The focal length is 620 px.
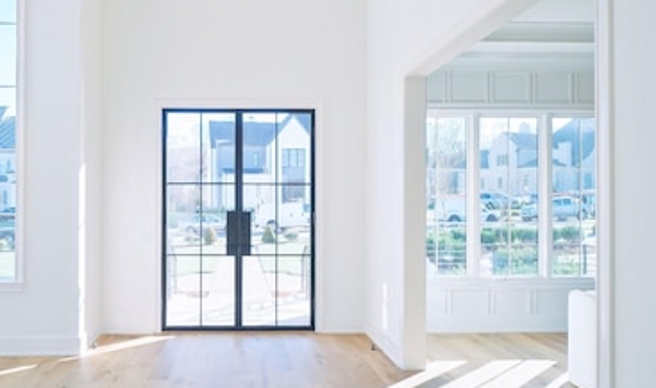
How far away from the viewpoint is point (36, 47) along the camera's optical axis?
17.4 ft

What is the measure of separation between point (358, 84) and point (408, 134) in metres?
1.67

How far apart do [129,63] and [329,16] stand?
2.15 m

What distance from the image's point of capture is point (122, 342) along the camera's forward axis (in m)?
5.82

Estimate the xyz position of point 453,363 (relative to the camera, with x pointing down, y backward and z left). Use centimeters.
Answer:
(144, -544, -103)

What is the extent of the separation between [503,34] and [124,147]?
3970 millimetres

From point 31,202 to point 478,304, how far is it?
467 centimetres

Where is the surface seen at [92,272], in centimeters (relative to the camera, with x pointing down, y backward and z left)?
(76, -573, 227)

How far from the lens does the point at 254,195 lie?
6588 millimetres

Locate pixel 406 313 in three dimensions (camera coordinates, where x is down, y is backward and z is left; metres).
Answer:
(0.97, -5.15, -0.61)

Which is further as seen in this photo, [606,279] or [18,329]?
[18,329]

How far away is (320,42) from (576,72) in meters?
2.80

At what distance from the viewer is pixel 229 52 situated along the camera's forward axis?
6477mm

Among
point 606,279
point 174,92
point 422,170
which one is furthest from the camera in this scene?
point 174,92

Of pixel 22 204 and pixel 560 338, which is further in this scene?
pixel 560 338

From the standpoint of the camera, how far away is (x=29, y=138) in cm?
528

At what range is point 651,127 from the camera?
7.18ft

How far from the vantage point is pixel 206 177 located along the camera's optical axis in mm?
6506

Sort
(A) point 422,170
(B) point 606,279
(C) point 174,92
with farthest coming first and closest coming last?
(C) point 174,92, (A) point 422,170, (B) point 606,279

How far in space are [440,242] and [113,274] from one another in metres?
3.52

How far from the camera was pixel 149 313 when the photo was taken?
626cm

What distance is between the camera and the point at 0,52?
5.33 m

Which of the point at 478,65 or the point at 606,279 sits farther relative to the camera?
the point at 478,65
